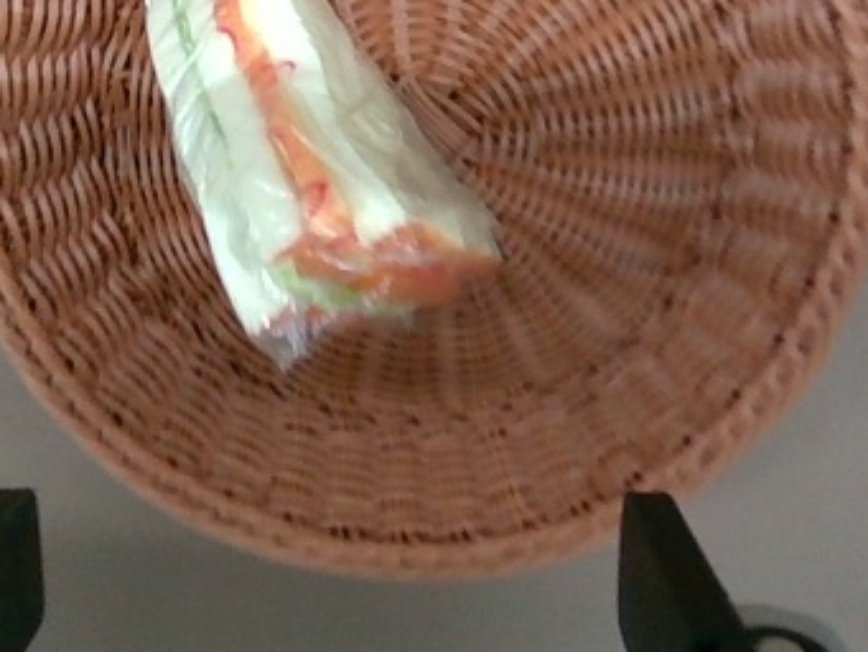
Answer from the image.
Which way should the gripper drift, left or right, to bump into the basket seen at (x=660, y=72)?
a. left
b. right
b. right
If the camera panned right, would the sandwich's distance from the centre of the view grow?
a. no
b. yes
b. yes
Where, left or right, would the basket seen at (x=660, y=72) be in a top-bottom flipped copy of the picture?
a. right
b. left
a. right
